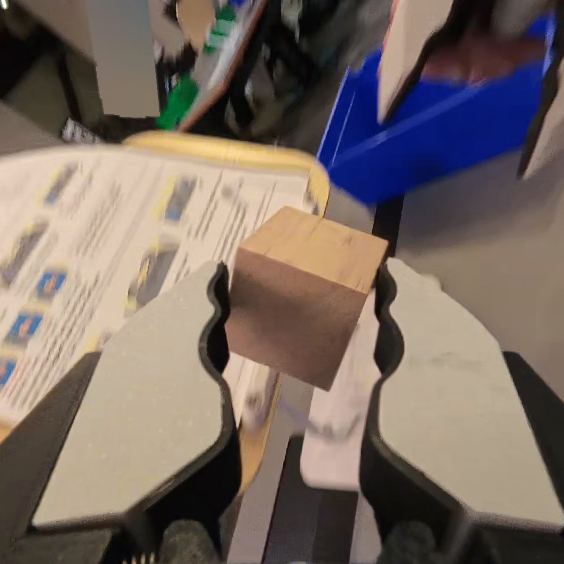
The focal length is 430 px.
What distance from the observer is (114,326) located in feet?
1.178

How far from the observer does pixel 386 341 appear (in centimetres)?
9.6

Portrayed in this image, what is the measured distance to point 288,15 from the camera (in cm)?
419.5

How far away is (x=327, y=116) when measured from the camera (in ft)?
9.395

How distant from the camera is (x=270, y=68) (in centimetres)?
362.3

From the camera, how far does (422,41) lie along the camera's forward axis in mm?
183

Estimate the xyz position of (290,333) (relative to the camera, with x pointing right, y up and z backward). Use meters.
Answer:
(0.003, -0.016, -0.127)

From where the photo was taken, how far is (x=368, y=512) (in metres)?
0.388

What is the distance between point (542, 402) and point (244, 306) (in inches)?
3.16

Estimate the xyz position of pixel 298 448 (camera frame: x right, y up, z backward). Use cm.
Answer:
(2.2, -19.7, -49.8)

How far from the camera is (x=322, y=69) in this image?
3.294 m

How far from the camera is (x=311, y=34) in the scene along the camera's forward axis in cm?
400.9

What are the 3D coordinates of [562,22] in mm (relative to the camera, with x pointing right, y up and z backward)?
(119, 109, -180)
